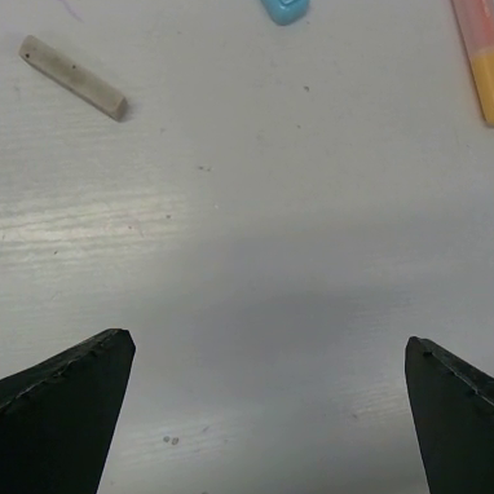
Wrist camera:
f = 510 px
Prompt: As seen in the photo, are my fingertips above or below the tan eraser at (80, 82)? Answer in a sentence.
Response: The fingertips appear below the tan eraser at (80, 82) in the photo.

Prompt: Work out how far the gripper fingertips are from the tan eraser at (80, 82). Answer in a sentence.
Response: The distance separating the tan eraser at (80, 82) from the fingertips is 200 millimetres.

